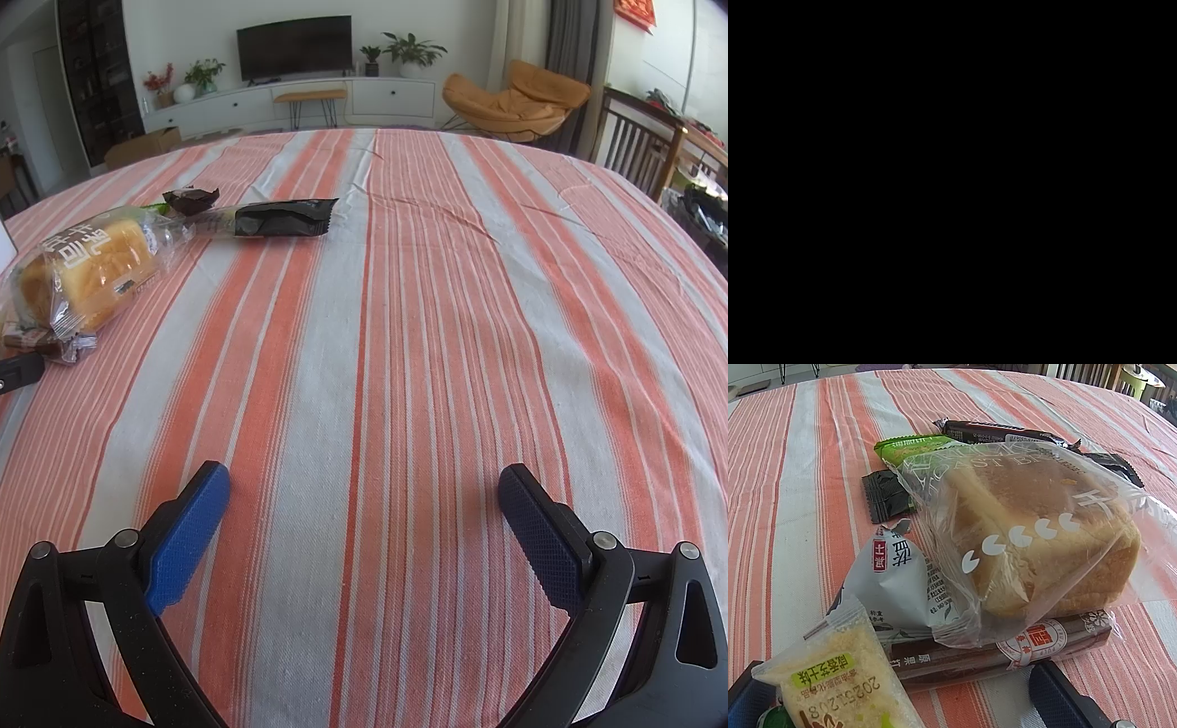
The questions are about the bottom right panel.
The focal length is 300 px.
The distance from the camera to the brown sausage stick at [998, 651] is 0.10 meters.
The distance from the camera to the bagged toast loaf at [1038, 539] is 0.10 meters.
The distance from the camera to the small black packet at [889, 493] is 0.17 meters.
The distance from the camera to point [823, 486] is 0.18 meters.
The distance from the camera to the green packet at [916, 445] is 0.19 meters.
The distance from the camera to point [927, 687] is 0.10 meters.
